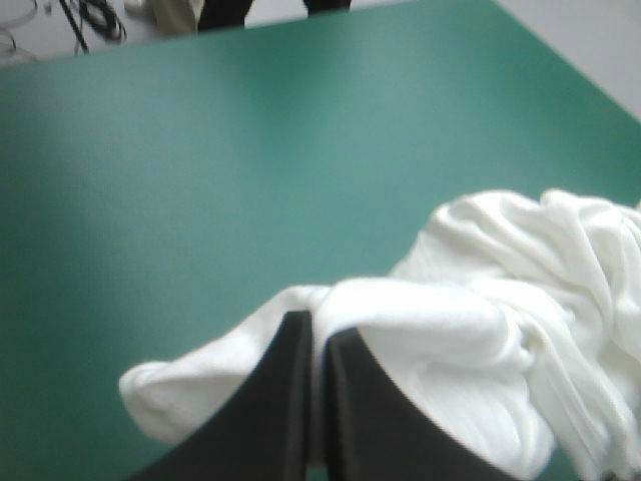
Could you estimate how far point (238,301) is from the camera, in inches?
Somewhere near 19.6 inches.
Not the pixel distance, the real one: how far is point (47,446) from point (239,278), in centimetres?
Approximately 21.3 centimetres.
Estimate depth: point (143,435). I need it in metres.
Depth: 0.415 metres.
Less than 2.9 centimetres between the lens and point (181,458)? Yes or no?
No
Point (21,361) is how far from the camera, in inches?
Its depth is about 17.1 inches.
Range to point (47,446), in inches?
Depth: 15.8 inches.
